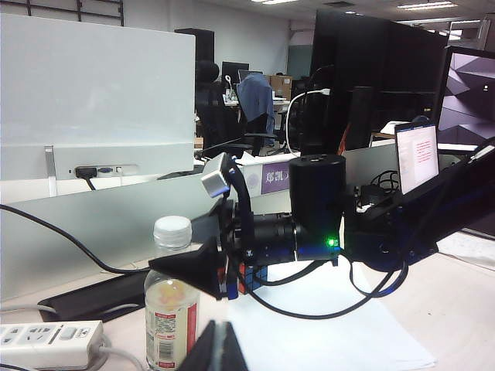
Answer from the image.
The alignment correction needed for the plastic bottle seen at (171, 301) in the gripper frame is 8.5 centimetres to the left and 22.2 centimetres down.
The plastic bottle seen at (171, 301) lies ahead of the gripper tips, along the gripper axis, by 21.5 centimetres.
